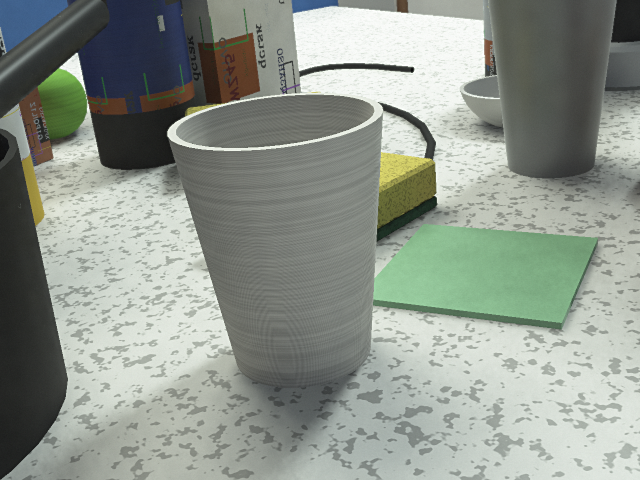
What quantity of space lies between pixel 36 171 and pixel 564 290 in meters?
0.41

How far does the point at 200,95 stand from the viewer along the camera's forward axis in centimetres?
63.8

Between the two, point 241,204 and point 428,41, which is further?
point 428,41

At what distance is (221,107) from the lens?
32.4 centimetres

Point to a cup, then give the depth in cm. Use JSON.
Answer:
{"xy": [288, 228], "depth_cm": 27.7}

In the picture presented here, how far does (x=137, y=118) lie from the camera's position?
1.899 ft

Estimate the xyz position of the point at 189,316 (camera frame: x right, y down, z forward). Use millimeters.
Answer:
(-58, 34, 372)

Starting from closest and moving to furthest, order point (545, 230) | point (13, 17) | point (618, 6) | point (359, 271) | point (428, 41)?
point (359, 271) < point (545, 230) < point (618, 6) < point (428, 41) < point (13, 17)

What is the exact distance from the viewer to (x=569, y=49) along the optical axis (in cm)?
45.5

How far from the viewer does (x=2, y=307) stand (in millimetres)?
271

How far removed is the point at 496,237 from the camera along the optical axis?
412 millimetres

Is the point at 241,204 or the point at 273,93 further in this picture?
the point at 273,93

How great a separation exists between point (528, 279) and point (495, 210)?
0.306 feet

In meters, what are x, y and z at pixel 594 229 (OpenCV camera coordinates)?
(0.136, -0.005, 0.417)

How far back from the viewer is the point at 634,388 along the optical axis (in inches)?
11.35

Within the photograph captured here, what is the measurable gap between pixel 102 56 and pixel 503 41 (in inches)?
10.47

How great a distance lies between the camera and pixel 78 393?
321mm

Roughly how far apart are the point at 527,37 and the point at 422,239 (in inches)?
5.21
